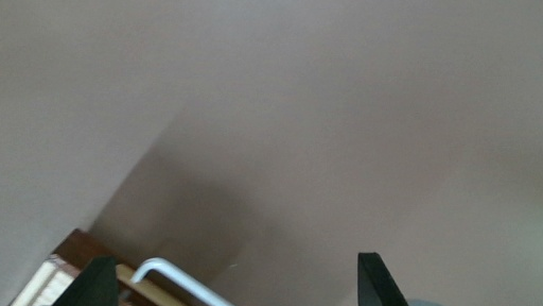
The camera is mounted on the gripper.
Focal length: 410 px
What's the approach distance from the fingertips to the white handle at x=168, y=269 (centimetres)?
25.7 centimetres.
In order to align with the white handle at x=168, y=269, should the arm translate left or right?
Left.
